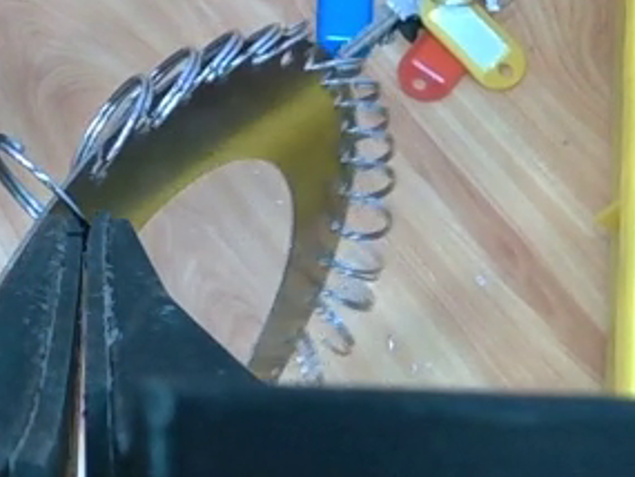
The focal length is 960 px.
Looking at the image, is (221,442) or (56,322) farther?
(56,322)

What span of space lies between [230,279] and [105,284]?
25.4 centimetres

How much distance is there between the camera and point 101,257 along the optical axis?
11.8 centimetres

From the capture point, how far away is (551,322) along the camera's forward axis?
0.37 metres

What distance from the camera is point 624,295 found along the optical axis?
0.31 meters

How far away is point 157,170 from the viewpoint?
0.535 feet

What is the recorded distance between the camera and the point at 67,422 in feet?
0.27

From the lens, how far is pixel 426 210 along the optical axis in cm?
37.6

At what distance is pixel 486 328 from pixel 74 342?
0.934 ft

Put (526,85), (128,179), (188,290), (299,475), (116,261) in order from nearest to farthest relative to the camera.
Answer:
(299,475)
(116,261)
(128,179)
(188,290)
(526,85)

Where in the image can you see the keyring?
(261, 103)

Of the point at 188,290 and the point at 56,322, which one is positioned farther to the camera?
the point at 188,290

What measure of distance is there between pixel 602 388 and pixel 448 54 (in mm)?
132

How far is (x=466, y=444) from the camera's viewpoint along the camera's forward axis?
3.6 cm

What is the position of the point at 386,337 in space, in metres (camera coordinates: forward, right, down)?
(0.361, 0.022, 0.034)

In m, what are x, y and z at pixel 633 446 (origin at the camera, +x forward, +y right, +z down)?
(0.038, 0.010, 0.007)

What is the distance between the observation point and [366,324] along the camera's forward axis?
36.2 centimetres

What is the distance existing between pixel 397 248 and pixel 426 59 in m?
0.08
